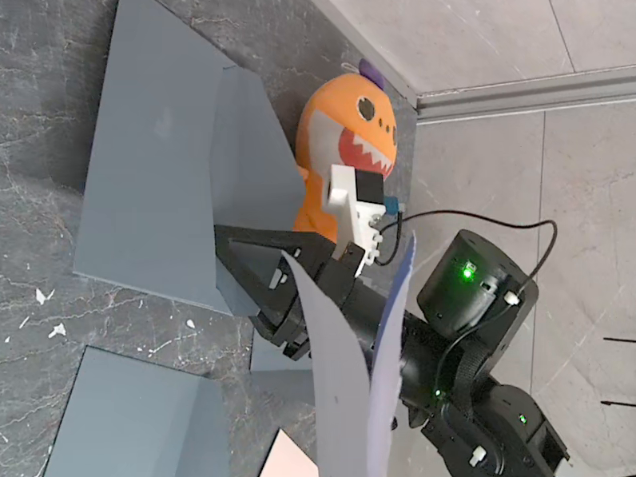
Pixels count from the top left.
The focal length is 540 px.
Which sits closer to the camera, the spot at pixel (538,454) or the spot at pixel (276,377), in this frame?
The spot at pixel (538,454).

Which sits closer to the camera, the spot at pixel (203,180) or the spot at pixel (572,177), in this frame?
The spot at pixel (203,180).

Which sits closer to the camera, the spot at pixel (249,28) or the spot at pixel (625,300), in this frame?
The spot at pixel (249,28).

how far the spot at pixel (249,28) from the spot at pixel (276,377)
About 0.320 m.

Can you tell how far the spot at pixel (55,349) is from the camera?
About 0.366 m.

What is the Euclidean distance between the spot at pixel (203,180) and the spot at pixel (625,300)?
About 0.569 m.

